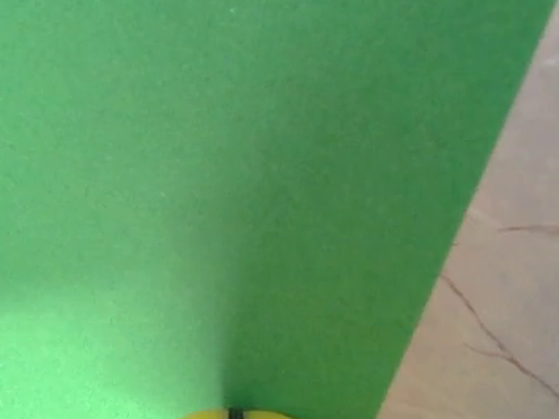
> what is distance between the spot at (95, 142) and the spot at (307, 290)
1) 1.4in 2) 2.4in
1) 1.4in
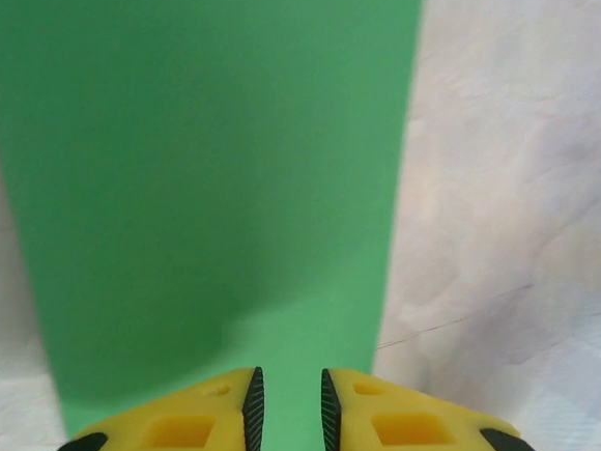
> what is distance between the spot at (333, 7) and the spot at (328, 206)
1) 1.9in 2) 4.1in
1) 1.9in
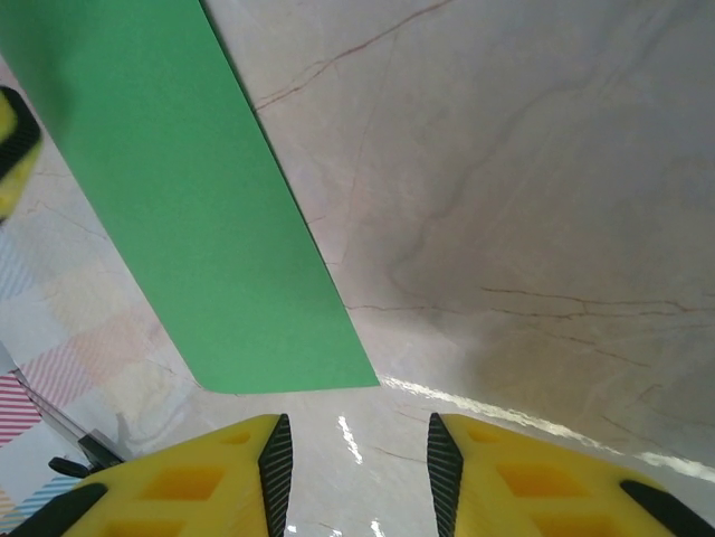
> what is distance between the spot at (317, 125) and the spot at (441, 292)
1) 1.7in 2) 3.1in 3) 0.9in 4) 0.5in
1) 1.7in
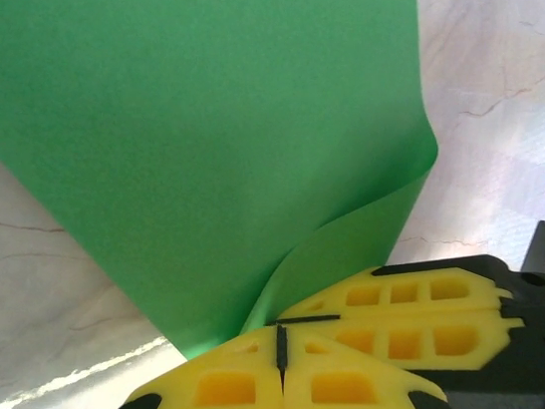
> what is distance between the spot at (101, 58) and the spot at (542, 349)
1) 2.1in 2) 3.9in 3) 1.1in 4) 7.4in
2) 3.9in
